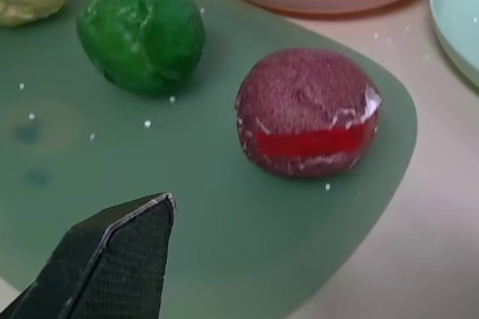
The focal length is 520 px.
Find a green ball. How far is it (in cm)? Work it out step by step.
Location: (142, 32)
Endpoints: (97, 66), (194, 2)
Apparent span = sqrt((194 - 97)**2 + (66 - 2)**2) = 116 px
Real span ~ 5.5 cm
Distance from the camera = focal length * real span / apparent span = 520 * 5.5 / 116 = 24.7 cm
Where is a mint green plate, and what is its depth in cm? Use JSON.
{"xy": [12, 140], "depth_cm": 24.8}
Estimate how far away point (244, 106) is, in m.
0.219
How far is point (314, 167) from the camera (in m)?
0.223
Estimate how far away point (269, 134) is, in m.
0.213
